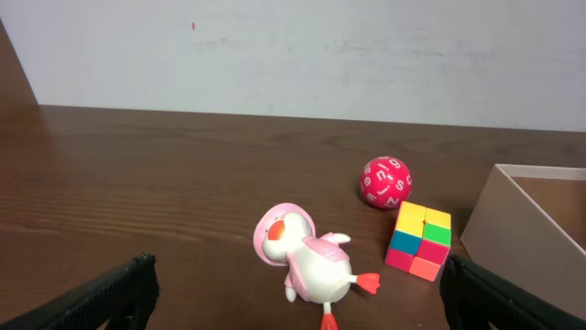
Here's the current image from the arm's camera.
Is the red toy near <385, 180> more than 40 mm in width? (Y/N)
Y.

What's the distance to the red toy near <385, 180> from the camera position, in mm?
About 345 mm.

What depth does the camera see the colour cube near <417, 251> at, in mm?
About 278 mm.

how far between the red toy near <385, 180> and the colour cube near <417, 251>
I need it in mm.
About 93 mm.

